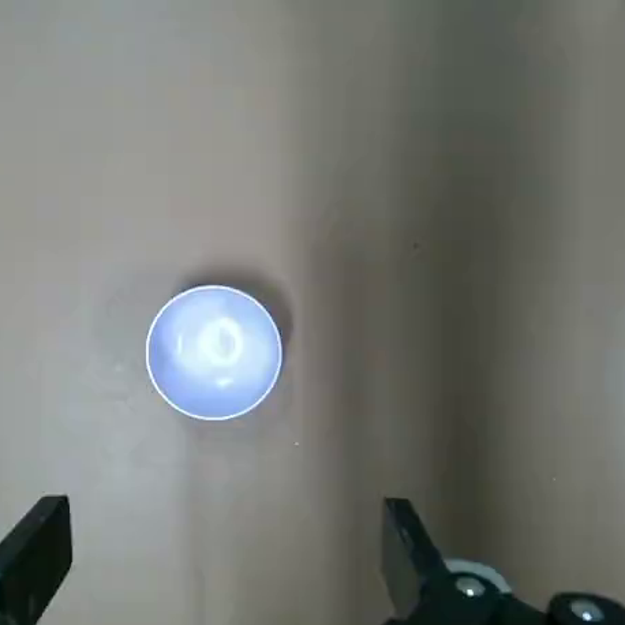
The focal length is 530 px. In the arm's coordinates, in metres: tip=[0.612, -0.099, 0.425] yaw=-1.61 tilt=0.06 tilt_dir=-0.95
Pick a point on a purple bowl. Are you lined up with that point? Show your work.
Purple bowl: at (214, 350)
Where the gripper would land: (238, 348)
Gap right in the image ≈ -0.025 m
Gap up in the image ≈ -0.002 m
Image right, in the arm's axes = (cos(yaw), sin(yaw)) = (cos(-1.61), sin(-1.61)) = (-0.039, -0.999)
Image up, in the arm's axes = (-sin(yaw), cos(yaw)) = (0.999, -0.039)
Move = gap right · image right + gap up · image up = -0.025 · (-0.039, -0.999) + (-0.002) · (0.999, -0.039) = (-0.001, 0.025) m
New position = tip + move = (0.612, -0.099) + (-0.001, 0.025) = (0.611, -0.074) m
Length of the move = √((-0.001)² + 0.025²) = 0.025 m
Lined up (within 0.02 m)? 0.025 ≥ 0.02, so no
